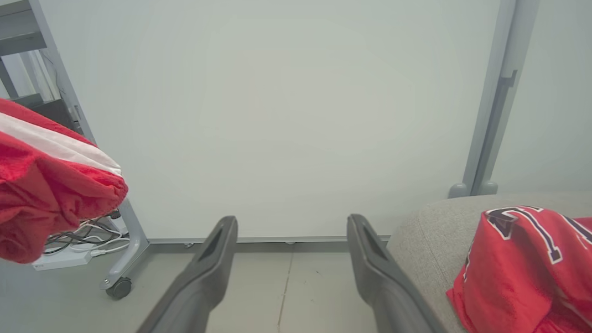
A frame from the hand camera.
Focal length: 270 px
The surface at x=472, y=71 sits 613 millimetres from the camera.
The z-distance from the camera to the surface at x=187, y=117 is 692 millimetres.
Measured from the camera, the surface at x=331, y=157 is 709 millimetres away.
From the viewpoint of this photo, the surface at x=243, y=170 is 740 millimetres away.
The segment joining the surface at x=187, y=117 and the surface at x=331, y=157 has a length of 377 millimetres.
The camera sees the surface at x=355, y=113 at a depth of 663 millimetres.
